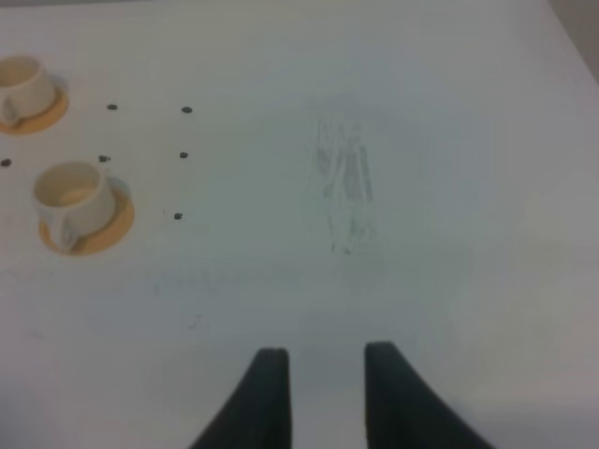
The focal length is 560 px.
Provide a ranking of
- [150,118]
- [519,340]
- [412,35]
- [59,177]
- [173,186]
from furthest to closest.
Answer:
1. [412,35]
2. [150,118]
3. [173,186]
4. [59,177]
5. [519,340]

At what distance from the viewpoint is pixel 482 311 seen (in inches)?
15.74

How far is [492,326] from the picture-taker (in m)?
0.392

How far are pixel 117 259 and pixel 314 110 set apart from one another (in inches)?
9.19

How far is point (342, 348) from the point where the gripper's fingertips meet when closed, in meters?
0.271

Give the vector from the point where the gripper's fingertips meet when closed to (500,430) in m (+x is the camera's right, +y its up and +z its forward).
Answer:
(0.119, -0.093, 0.227)

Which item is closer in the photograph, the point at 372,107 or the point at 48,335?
the point at 48,335

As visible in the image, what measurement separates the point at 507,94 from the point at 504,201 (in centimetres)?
14.1

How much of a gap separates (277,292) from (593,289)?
0.746 ft

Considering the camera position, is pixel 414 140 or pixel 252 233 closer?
pixel 252 233

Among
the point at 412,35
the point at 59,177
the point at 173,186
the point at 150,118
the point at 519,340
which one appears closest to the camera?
the point at 519,340

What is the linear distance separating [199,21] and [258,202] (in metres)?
0.288

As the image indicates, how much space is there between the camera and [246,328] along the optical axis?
0.396 meters

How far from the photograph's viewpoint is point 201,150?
1.685ft

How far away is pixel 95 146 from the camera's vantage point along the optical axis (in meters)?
0.520

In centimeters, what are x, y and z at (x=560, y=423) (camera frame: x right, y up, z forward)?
(4.8, -3.6, 10.4)

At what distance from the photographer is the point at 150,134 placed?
1.737 ft

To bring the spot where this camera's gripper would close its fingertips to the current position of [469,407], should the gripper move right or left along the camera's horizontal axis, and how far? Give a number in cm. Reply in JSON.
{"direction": "right", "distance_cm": 10.3}

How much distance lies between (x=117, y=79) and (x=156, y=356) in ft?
1.067

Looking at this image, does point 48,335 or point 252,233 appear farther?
point 252,233

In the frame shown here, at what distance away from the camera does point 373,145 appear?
1.678 feet

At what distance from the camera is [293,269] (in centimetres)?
42.7

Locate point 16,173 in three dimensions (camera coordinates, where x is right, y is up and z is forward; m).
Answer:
(-0.247, 0.048, 0.501)

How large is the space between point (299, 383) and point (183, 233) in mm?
158

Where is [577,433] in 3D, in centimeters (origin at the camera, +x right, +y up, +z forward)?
(4.8, -3.6, 9.9)

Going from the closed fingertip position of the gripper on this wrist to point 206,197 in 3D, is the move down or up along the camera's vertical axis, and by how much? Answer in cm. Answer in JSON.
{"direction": "up", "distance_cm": 5.7}

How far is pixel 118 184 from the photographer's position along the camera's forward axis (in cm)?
48.8
